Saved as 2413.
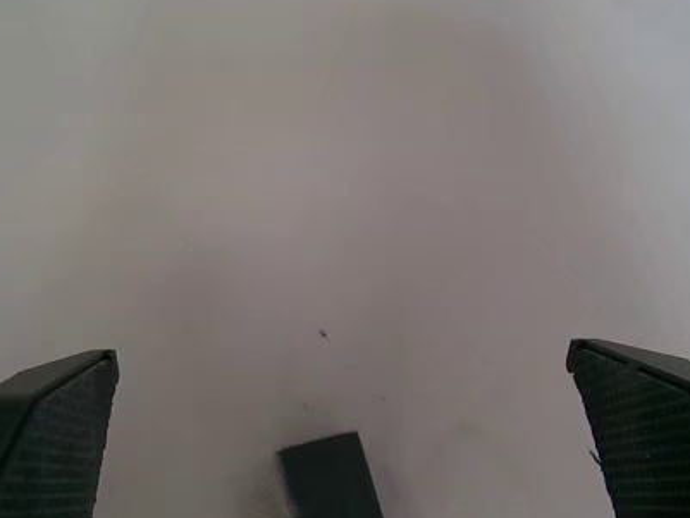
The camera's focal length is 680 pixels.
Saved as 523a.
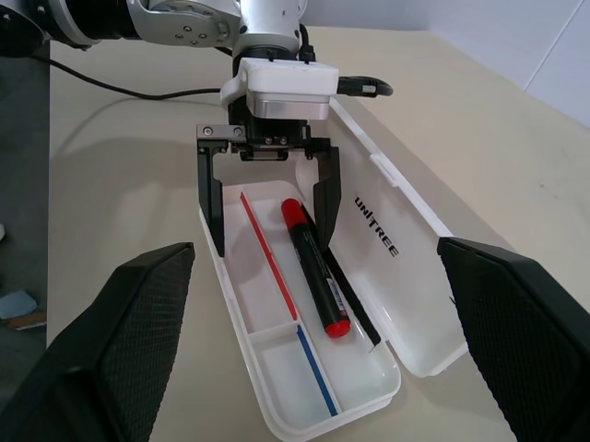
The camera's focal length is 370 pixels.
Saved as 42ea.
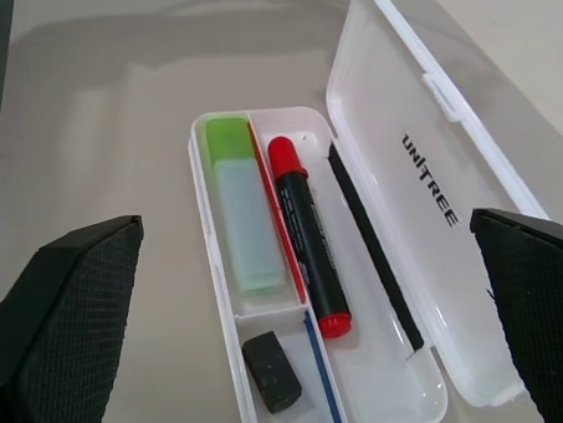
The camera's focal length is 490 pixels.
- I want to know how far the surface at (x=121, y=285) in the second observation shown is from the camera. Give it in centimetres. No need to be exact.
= 7
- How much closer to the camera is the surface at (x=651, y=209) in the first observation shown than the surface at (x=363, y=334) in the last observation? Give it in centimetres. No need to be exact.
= 9
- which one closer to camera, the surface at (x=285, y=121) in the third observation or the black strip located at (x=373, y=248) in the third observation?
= black strip located at (x=373, y=248) in the third observation
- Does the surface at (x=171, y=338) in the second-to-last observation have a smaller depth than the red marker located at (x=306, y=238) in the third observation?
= Yes
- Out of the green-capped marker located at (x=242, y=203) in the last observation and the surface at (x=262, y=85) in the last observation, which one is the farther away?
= surface at (x=262, y=85) in the last observation
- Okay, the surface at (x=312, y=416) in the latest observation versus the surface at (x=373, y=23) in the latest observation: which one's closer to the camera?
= surface at (x=312, y=416) in the latest observation
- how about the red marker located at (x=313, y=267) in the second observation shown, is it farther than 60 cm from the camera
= No
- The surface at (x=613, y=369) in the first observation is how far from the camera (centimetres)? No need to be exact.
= 9
